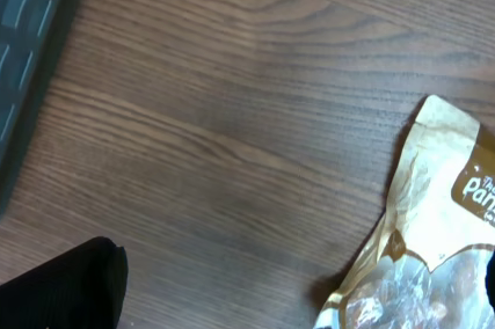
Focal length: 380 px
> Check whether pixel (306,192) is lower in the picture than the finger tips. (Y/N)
N
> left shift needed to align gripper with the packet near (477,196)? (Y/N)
N
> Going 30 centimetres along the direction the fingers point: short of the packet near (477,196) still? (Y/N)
N
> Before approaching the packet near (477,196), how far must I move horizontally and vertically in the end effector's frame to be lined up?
12.3 centimetres to the right, then 8.4 centimetres down
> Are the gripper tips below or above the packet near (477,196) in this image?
below
